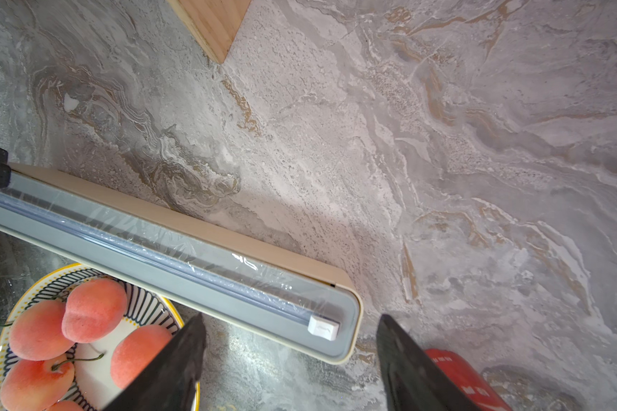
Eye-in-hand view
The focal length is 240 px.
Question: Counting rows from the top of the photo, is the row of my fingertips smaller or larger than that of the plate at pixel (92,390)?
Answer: smaller

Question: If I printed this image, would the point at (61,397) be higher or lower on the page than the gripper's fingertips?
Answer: lower

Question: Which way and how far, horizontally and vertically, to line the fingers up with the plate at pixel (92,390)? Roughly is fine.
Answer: 8 inches left; 8 inches down

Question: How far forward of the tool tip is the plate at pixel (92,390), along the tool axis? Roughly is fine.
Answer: 3 inches

